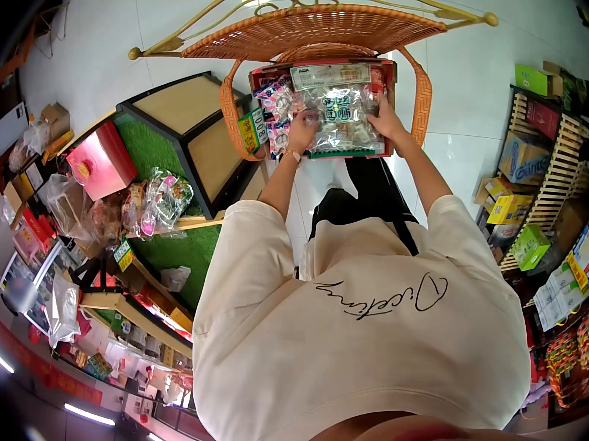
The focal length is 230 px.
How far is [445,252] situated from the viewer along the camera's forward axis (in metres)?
0.268

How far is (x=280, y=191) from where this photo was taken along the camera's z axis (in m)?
0.440

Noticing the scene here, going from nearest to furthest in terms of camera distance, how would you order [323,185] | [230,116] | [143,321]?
[230,116]
[143,321]
[323,185]

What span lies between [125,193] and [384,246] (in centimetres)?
104.1

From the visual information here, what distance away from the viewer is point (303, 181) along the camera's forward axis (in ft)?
4.588

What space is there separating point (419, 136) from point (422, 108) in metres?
0.082

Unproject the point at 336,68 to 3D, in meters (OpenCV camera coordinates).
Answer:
(0.104, -0.403, 0.492)

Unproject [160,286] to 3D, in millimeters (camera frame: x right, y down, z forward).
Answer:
(-779, 376, 1092)

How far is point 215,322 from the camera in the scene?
0.241 m

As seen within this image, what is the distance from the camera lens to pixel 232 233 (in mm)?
322

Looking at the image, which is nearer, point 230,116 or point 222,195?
point 230,116

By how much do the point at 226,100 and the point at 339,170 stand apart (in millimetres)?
912

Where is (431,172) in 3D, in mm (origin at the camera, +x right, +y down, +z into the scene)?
(253, -91, 357)

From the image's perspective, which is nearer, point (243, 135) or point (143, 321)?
point (243, 135)

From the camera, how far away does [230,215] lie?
0.356m

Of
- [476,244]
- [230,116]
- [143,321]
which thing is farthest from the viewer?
[143,321]

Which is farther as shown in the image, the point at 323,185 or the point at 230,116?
the point at 323,185

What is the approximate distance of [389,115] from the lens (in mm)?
463

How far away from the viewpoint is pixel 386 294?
247 mm

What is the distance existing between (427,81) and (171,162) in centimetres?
85.6

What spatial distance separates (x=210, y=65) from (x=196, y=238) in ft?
3.571

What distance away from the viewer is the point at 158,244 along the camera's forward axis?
0.906m

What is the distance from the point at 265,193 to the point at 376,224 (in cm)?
31.2
